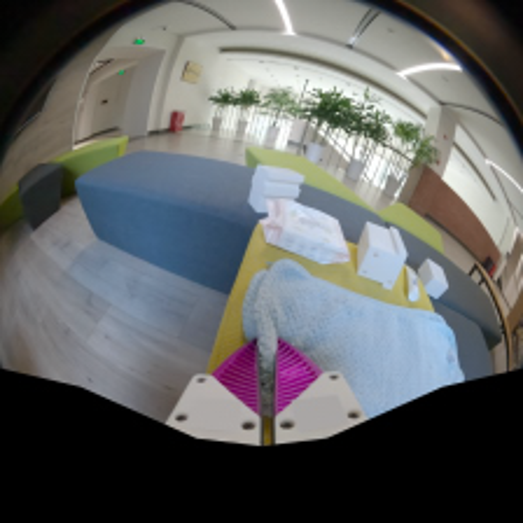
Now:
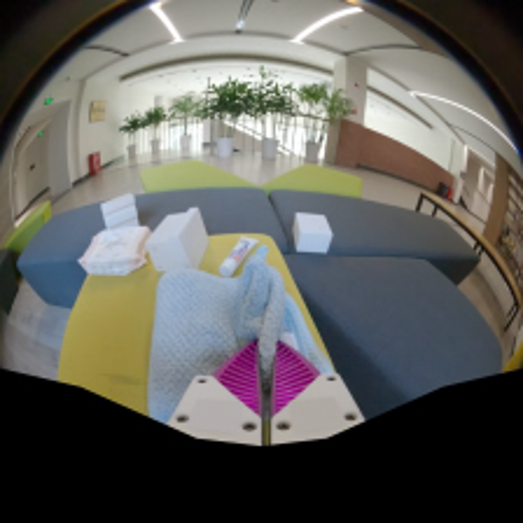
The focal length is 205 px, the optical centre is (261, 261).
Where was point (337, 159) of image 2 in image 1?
[411, 203]
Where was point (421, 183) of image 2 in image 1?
[473, 251]
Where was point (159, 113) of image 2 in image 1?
[254, 97]
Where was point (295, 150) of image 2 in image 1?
[375, 180]
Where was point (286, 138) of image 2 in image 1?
[370, 166]
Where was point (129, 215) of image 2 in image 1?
[290, 194]
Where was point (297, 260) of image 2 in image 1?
hidden
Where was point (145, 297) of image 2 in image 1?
hidden
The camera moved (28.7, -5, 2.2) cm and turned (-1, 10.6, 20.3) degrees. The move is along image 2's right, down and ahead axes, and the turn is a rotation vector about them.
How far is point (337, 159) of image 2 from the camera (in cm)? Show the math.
In image 1: (411, 203)
Lens distortion: too large to triangulate
Estimated depth ≈ 396.4 cm
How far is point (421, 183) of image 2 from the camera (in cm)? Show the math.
In image 1: (473, 251)
Lens distortion: too large to triangulate
Estimated depth ≈ 436.3 cm
